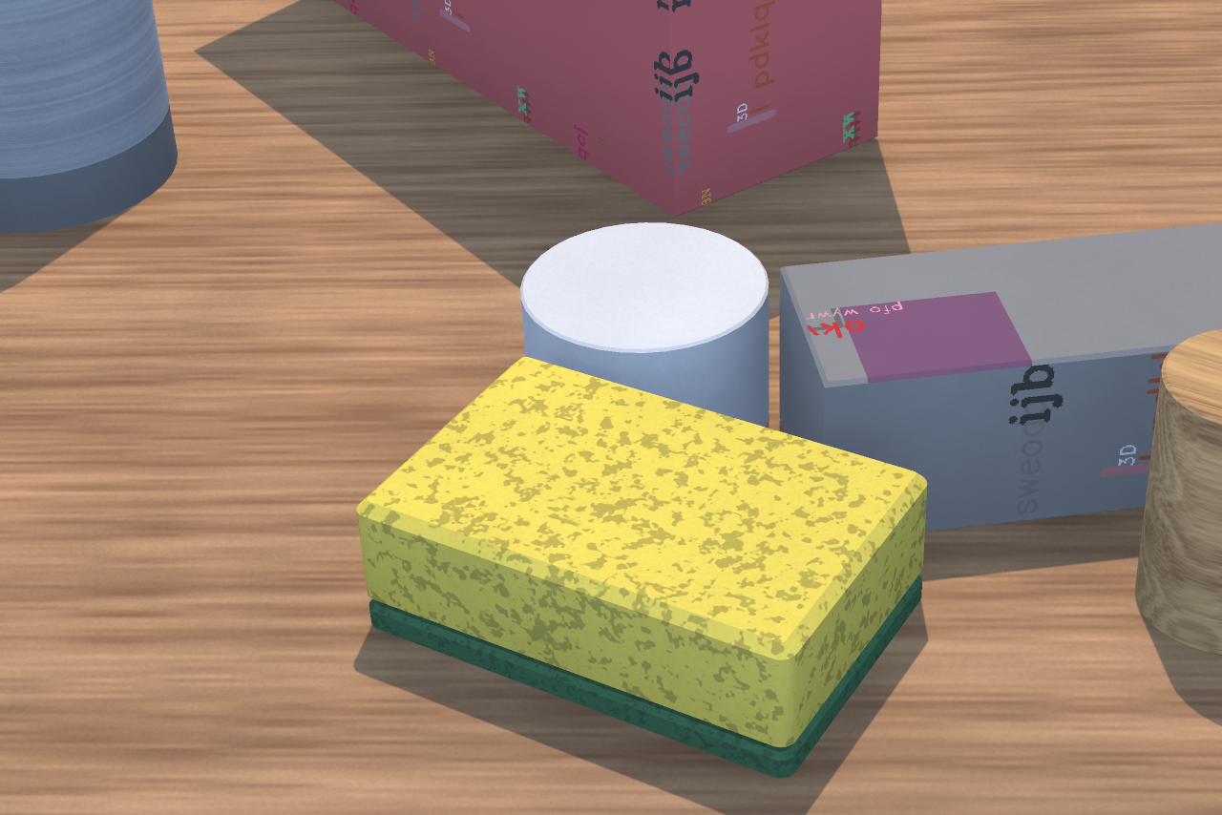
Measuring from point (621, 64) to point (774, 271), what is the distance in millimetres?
63

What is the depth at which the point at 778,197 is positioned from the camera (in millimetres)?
532

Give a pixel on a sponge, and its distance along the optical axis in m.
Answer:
[648, 560], 0.371 m

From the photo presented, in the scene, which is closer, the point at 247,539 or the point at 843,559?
the point at 843,559

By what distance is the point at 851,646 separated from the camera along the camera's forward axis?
37.5 centimetres

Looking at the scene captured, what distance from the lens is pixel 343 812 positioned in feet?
1.199

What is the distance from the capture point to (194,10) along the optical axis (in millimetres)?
637

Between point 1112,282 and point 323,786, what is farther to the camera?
point 1112,282

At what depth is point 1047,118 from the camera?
560mm

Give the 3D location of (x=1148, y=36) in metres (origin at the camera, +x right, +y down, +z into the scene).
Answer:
(0.146, -0.101, 0.597)

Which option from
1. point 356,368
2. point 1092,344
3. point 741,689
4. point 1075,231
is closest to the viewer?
point 741,689

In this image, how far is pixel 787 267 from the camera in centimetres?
43.2

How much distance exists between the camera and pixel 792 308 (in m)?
0.424

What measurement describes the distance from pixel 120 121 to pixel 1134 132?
0.251 m

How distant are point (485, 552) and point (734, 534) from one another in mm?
43

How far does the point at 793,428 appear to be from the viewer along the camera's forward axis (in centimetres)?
43.7

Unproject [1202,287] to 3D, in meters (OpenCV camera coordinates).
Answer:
(0.113, -0.023, 0.420)

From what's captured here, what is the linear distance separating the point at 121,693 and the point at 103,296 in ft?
0.461
